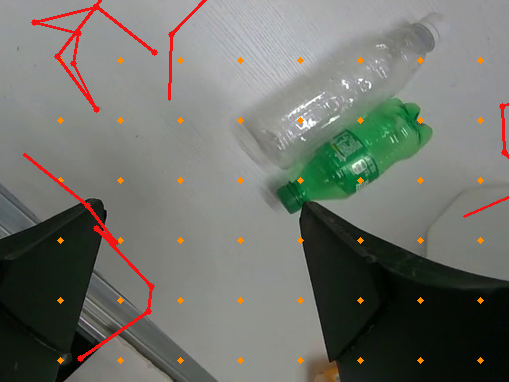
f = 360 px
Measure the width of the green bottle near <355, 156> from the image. 5.5 cm
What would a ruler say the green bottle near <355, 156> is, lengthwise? 15.9 cm
